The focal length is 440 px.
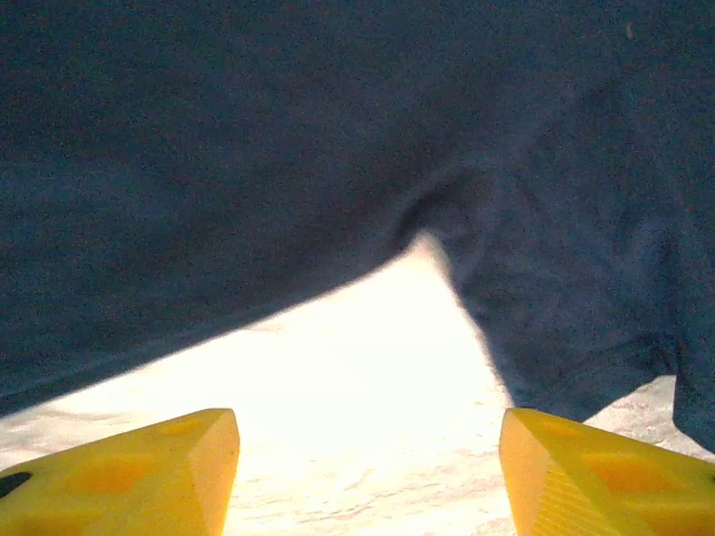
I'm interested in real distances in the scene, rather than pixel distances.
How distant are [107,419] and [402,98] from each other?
5.14 inches

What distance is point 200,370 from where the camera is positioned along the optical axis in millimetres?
133

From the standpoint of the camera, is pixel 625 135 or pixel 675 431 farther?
pixel 675 431

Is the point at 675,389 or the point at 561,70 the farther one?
the point at 675,389

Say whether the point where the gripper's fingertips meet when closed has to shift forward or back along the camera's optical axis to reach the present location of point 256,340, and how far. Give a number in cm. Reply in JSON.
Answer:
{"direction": "forward", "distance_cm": 4.3}

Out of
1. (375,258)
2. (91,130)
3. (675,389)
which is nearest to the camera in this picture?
(91,130)

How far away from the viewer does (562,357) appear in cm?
16.4

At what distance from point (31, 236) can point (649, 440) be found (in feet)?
0.788

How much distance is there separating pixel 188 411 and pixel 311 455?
44 millimetres

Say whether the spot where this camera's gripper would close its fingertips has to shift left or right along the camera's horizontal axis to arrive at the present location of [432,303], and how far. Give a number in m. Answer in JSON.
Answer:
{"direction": "right", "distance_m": 0.022}

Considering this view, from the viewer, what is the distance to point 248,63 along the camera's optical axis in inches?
4.70

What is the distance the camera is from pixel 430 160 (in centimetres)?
13.7

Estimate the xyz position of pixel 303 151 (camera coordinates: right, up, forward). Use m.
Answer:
(-0.017, 0.034, 0.128)

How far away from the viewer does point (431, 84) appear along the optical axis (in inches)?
5.23

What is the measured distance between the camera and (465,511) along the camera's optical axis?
0.561ft

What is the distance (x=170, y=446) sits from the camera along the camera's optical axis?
73mm

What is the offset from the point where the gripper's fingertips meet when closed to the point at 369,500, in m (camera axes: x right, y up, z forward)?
(0.001, -0.049, 0.066)

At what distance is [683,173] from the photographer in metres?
0.160

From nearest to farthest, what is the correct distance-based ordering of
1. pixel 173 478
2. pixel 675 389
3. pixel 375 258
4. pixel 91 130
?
pixel 173 478 < pixel 91 130 < pixel 375 258 < pixel 675 389

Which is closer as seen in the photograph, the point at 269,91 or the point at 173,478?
the point at 173,478

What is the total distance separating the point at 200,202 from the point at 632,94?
14.6cm

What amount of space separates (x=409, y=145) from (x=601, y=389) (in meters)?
0.124

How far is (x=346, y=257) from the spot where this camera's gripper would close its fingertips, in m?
0.059

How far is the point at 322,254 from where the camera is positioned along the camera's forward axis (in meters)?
0.135

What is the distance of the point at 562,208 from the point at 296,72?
3.87 inches

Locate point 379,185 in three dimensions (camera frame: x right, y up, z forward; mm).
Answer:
(5, 25, 135)

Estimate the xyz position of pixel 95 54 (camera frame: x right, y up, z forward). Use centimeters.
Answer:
(-6.8, 5.5, 11.0)
